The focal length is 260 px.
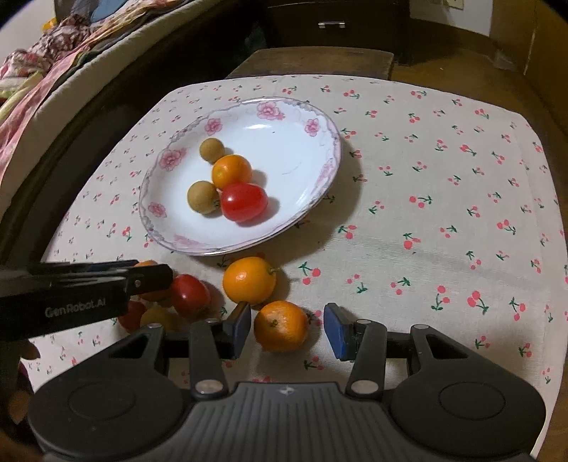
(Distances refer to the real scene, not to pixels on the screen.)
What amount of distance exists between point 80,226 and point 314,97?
34.3 centimetres

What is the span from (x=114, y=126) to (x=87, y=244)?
0.265 m

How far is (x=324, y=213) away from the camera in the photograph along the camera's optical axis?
0.674 ft

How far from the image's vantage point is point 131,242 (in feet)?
0.783

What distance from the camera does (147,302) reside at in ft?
0.647

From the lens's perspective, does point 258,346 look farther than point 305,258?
No

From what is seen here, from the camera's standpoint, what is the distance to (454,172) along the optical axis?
195 mm

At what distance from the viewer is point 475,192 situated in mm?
181

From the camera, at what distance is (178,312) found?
0.178m

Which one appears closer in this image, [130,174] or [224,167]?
[224,167]

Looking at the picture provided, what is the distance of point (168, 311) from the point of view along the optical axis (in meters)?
0.189

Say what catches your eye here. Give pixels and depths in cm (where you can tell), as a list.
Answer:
- dark stool [312,60]: 36.6 cm
- tomato [190,295]: 17.2 cm
- white flowered plate [320,142]: 21.6 cm
- sofa [83,84]

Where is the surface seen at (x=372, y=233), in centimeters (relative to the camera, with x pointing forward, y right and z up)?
(18.8, 6.4, 0.9)

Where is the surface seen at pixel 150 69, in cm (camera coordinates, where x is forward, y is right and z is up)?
(42.0, -29.1, 38.0)

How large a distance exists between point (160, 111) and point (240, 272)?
365 mm

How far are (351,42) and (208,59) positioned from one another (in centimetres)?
52.8

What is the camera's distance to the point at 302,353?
0.162 meters
